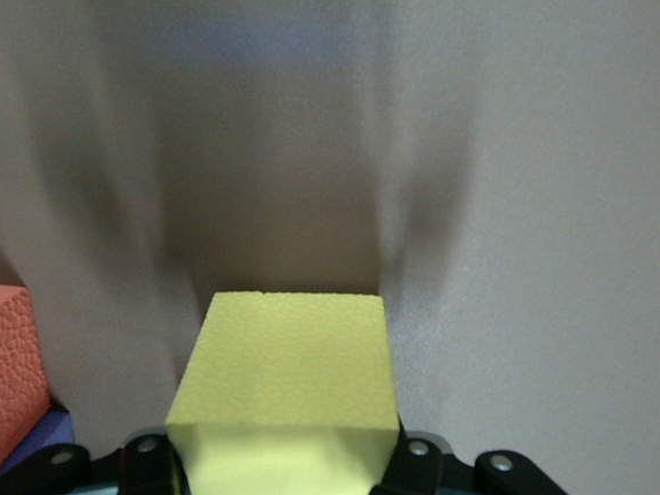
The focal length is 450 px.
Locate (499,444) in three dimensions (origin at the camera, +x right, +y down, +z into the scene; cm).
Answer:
(7.2, 8.4, 18.9)

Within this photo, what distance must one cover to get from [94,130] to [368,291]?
10.8 centimetres

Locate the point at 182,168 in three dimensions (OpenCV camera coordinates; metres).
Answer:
(-0.049, -0.026, 0.148)

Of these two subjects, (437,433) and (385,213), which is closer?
(385,213)

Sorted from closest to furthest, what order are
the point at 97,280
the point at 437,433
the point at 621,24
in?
the point at 621,24 → the point at 97,280 → the point at 437,433

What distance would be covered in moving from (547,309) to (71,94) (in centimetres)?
17.9

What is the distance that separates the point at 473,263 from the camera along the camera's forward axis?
0.518 ft

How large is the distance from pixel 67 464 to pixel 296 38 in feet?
0.420

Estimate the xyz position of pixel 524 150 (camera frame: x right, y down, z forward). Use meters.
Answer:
(0.062, -0.031, 0.143)

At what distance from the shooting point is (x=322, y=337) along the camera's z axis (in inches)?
5.49

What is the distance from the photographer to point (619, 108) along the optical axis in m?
0.137

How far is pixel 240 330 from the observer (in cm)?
14.1

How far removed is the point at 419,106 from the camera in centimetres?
13.9

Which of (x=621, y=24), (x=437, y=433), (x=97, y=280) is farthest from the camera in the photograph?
(x=437, y=433)

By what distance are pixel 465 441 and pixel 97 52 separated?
7.88 inches

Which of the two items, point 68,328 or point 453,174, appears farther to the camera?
point 68,328

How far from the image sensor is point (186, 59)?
5.33 inches

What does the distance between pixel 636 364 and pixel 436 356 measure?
77 mm

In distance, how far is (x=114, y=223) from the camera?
0.157 meters

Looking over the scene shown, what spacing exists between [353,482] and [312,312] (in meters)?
0.054

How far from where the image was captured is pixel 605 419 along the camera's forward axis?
0.183 metres

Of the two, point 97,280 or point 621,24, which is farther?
point 97,280

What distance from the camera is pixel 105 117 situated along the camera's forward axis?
0.143 meters
